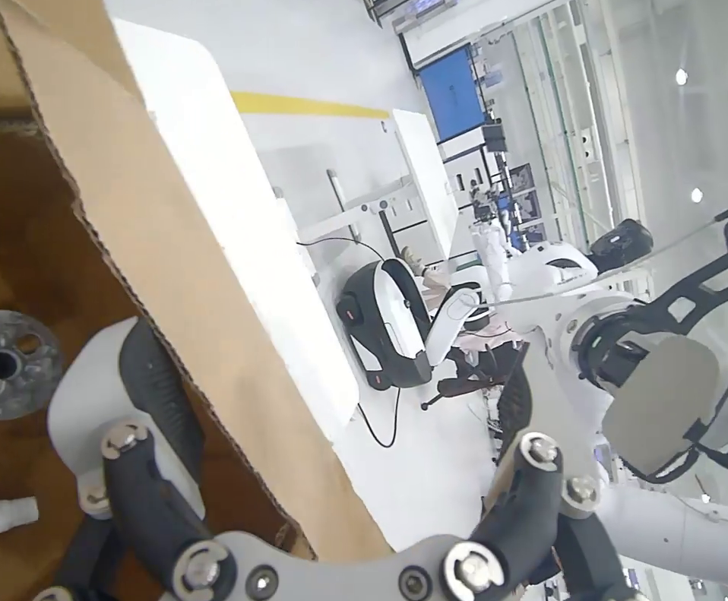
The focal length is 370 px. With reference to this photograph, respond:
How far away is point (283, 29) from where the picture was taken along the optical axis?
226.7 cm

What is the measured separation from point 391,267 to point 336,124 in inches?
51.16

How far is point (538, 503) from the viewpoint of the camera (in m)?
0.073

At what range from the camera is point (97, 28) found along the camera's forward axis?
0.159m

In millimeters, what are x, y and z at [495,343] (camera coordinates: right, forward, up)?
(761, 2135, -247)

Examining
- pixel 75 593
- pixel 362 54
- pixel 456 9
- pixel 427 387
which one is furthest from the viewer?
pixel 456 9

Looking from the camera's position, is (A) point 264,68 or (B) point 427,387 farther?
(B) point 427,387

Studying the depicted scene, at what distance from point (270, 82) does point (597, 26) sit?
19.120 ft

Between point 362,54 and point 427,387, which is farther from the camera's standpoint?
point 362,54

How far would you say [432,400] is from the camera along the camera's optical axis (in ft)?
8.804

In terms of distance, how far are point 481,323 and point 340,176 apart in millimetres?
1351

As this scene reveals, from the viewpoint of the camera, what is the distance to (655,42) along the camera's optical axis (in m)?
5.183

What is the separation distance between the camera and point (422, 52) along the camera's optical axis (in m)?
5.207

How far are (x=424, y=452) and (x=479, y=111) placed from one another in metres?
4.936

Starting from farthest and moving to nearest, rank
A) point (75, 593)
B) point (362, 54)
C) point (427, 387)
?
point (362, 54)
point (427, 387)
point (75, 593)

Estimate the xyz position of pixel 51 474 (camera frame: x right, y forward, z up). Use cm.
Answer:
(-20.9, 21.3, -11.6)

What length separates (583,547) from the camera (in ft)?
0.232

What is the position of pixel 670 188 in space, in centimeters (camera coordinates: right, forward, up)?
(474.9, 577.5, 175.2)

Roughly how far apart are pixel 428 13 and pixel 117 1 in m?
4.904

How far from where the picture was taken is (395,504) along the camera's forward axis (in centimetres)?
200.1

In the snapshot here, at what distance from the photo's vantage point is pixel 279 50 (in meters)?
2.167

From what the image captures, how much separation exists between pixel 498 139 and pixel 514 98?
1.428 m

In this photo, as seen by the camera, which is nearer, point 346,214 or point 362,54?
point 346,214
